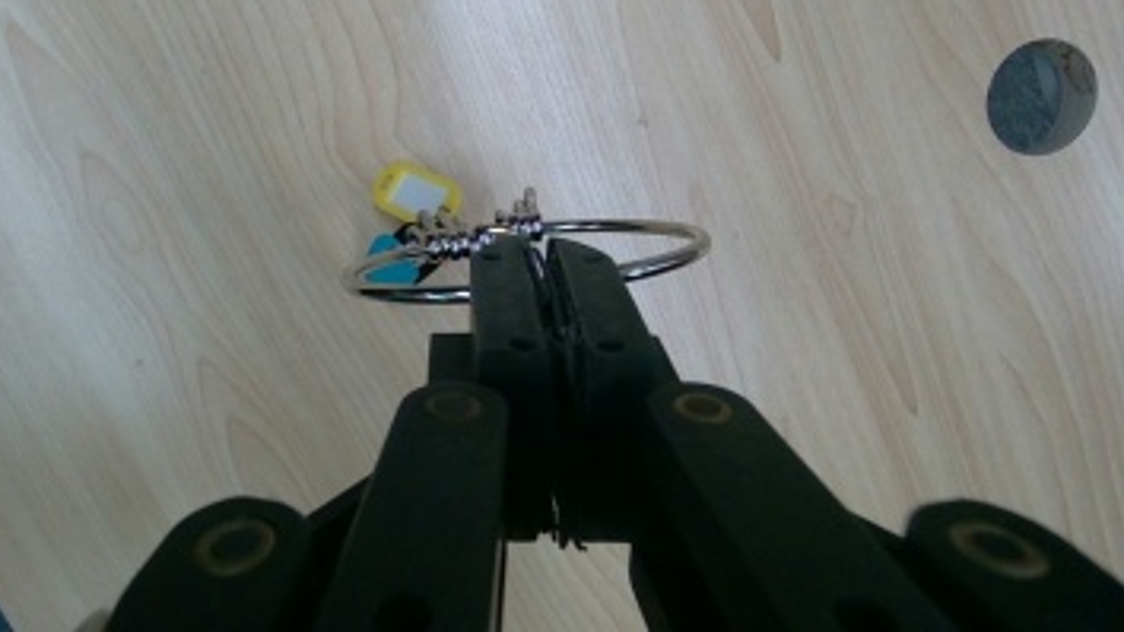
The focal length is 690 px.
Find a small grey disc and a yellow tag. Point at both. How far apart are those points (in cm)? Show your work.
Small grey disc: pixel (1043, 96), depth ≈ 30.7 cm
Yellow tag: pixel (417, 192), depth ≈ 29.0 cm
Difference in the image plane ≈ 28.2 cm
Depth difference = 30.7 - 29.0 = 1.7 cm
Straight-line distance = sqrt(difference in the image plane^2 + depth difference^2) = sqrt(28.2^2 + 1.7^2) = 28.3 cm
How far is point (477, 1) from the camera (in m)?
0.28
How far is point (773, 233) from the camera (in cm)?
30.5
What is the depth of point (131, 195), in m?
0.28
